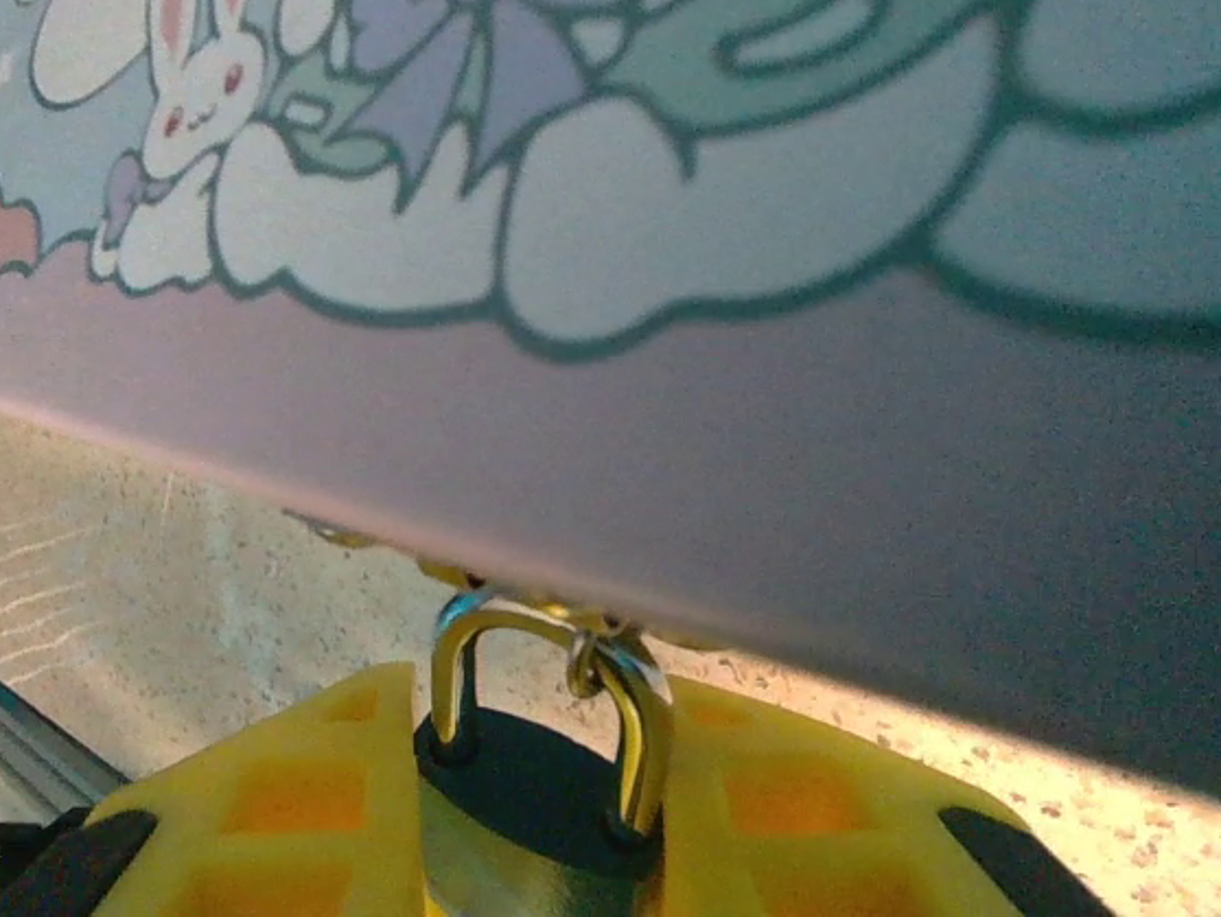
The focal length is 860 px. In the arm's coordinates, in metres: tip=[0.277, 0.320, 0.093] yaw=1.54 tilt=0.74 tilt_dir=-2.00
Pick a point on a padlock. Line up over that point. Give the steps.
Padlock: at (539, 828)
Spot straight below the gripper: (543, 718)
Error right in the image ≈ 0.010 m
Error up in the image ≈ -0.001 m
Image right, in the arm's axes = (cos(yaw), sin(yaw)) = (cos(1.54), sin(1.54)) = (0.031, 1.000)
Image up, in the arm's axes = (-sin(yaw), cos(yaw)) = (-1.000, 0.031)
Move = error right * image right + error up * image up = 0.010 * (0.031, 1.000) + (-0.001) * (-1.000, 0.031) = (0.001, 0.010) m
New position = tip + move = (0.277, 0.320) + (0.001, 0.010) = (0.278, 0.330) m
Length of the move = sqrt(0.001^2 + 0.010^2) = 0.010 m
Lined up before moving (within 0.02 m)? 0.010 < 0.02, so yes
